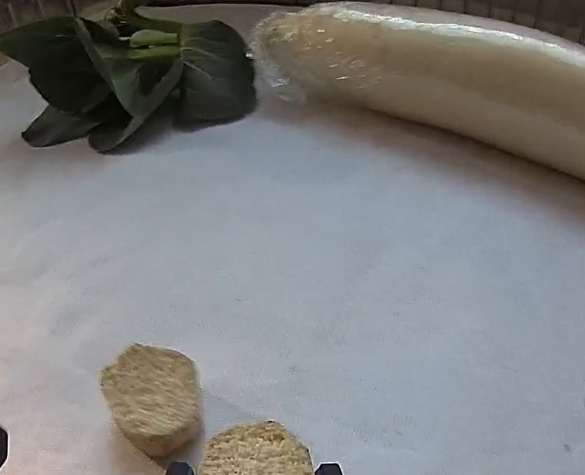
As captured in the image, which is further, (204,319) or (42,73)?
(42,73)

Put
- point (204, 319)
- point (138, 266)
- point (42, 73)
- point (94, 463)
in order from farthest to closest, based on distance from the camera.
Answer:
1. point (42, 73)
2. point (138, 266)
3. point (204, 319)
4. point (94, 463)

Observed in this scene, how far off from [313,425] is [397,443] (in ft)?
0.085

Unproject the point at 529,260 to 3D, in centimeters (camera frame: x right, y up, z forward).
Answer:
(9.8, -0.4, 18.0)

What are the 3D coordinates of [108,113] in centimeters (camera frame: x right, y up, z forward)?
(-11.2, 8.3, 27.9)

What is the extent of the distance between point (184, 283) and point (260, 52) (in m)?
0.159

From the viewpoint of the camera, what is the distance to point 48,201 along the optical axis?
0.750ft

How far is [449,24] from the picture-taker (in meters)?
0.214

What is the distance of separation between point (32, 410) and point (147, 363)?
2.10 inches

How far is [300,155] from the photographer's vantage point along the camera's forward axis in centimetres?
23.6

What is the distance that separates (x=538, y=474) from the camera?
117 mm

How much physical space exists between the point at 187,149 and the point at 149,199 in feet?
0.143

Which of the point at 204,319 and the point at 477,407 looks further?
the point at 204,319

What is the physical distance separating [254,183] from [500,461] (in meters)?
0.157

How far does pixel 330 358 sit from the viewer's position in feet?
0.493

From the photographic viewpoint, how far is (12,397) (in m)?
0.143

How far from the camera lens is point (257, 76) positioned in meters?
0.292

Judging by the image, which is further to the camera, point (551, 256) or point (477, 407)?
point (551, 256)

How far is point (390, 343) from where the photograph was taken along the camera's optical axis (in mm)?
154

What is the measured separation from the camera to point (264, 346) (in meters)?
0.155

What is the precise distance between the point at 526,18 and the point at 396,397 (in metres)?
0.387

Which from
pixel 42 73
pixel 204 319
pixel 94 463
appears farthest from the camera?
pixel 42 73

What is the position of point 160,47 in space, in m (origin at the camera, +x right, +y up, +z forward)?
(-0.085, 0.136, 0.302)
